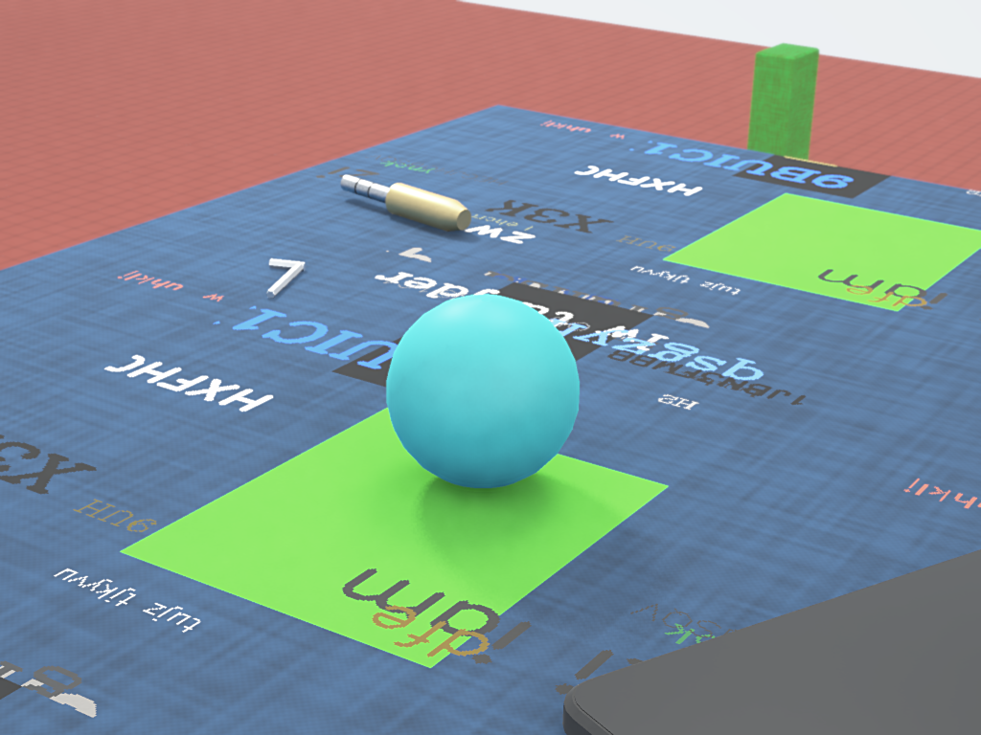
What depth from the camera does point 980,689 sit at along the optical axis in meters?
0.357

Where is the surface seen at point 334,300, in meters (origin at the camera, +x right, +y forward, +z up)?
(-0.052, 0.587, 0.023)

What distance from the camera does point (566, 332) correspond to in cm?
56.5

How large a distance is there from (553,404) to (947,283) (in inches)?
9.60

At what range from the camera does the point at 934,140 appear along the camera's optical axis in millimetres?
4281

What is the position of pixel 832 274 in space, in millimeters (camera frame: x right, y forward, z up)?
(123, 630, 34)

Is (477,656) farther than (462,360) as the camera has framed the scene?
No

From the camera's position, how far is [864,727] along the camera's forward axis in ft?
1.124

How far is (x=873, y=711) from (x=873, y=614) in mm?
40

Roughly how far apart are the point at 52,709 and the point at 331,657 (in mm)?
59

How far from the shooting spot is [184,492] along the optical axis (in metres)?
0.448

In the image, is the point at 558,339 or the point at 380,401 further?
the point at 380,401

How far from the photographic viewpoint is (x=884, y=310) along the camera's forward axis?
59.5cm

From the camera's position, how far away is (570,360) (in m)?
0.444

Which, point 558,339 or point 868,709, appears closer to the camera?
point 868,709

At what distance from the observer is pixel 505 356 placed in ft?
1.408
